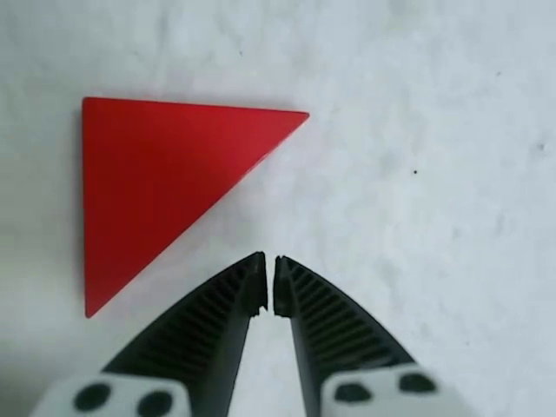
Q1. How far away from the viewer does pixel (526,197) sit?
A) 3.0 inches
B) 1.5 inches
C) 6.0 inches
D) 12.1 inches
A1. C)

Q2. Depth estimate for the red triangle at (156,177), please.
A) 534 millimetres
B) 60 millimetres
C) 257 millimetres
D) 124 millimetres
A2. D)

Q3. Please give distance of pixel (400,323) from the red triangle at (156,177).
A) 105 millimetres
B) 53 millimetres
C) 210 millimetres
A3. A)

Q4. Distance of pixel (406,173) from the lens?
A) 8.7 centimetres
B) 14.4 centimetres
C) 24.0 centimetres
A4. B)

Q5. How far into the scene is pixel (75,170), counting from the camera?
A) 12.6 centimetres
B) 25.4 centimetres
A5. A)

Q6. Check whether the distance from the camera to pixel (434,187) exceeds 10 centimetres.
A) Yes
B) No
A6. A)

